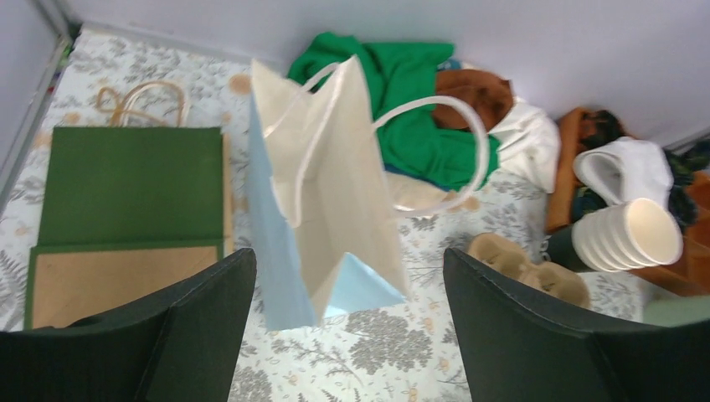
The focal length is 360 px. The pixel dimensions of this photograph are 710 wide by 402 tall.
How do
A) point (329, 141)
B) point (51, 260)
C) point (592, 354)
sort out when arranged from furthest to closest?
point (51, 260) > point (329, 141) > point (592, 354)

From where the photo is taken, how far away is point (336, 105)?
0.999 ft

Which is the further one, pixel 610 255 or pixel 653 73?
pixel 653 73

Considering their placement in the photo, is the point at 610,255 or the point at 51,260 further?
the point at 610,255

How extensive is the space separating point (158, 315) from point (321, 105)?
0.26 metres

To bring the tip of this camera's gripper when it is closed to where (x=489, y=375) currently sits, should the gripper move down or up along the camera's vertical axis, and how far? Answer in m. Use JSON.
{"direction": "down", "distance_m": 0.029}

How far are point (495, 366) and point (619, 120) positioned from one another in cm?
76.4

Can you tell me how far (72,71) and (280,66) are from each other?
0.30m

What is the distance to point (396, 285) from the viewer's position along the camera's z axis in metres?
0.25

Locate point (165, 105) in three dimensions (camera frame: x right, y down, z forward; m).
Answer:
(-0.283, -0.146, 0.528)

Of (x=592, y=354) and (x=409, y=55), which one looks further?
(x=409, y=55)

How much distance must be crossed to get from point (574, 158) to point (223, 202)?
1.951ft

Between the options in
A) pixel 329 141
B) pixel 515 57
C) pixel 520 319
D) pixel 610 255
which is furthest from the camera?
pixel 515 57

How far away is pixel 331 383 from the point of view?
0.46 metres

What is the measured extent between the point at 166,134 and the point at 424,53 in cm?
38.4

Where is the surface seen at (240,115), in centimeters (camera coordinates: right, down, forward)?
(-18.0, -13.7, 55.5)

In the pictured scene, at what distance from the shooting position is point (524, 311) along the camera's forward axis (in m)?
0.08

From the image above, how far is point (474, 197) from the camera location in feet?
2.03

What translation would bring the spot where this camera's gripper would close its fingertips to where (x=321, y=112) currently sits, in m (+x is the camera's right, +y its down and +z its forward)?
(-0.028, -0.098, 0.161)

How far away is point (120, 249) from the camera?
17.11 inches

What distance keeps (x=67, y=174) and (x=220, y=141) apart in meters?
0.19

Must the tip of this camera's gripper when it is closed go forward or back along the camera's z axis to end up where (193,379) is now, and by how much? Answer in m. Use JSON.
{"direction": "back", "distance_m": 0.058}

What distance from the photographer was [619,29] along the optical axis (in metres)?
0.52

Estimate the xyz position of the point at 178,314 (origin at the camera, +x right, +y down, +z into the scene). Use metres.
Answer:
(-0.041, 0.025, 0.083)

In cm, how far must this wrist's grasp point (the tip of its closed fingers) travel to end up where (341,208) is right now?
15.4

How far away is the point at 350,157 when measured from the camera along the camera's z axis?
295 millimetres

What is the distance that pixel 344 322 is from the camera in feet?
1.62
